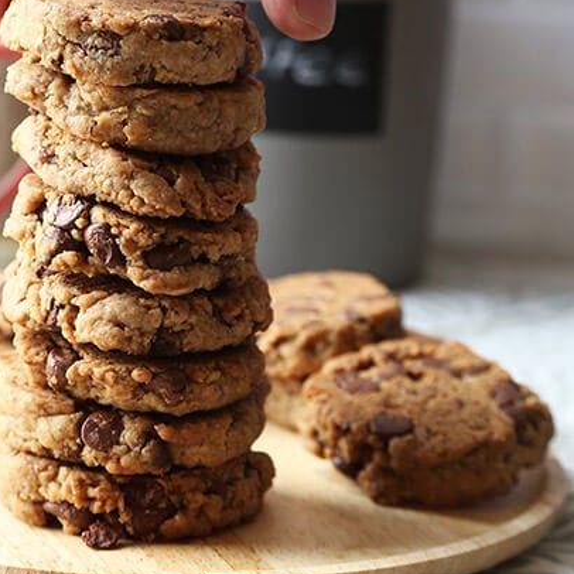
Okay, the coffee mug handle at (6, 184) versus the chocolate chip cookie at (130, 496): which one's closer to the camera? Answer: the chocolate chip cookie
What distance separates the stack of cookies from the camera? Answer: approximately 547 millimeters
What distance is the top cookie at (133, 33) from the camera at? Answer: approximately 539 millimeters
